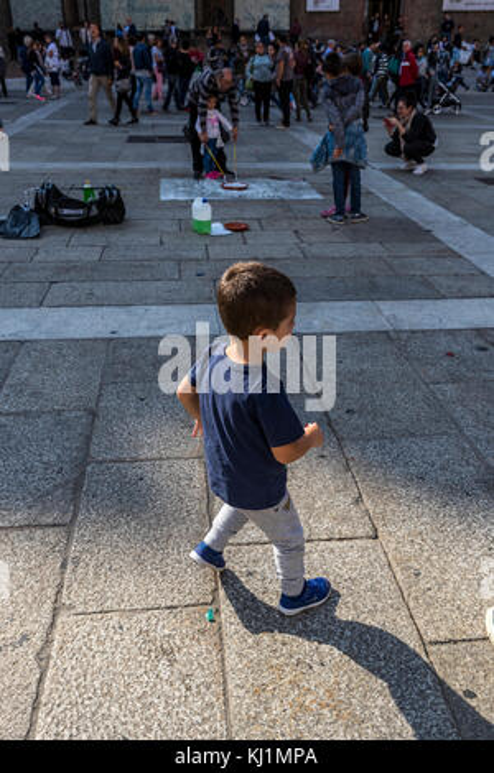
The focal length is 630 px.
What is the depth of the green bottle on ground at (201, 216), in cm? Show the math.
Opposite edges: (201, 197), (201, 234)
True size ≈ 42.5 cm
Apparent size = 234 - 197 = 37 px
Distance from the camera = focal length · true size / apparent size = 630 · 42.5 / 37 = 723.6 cm
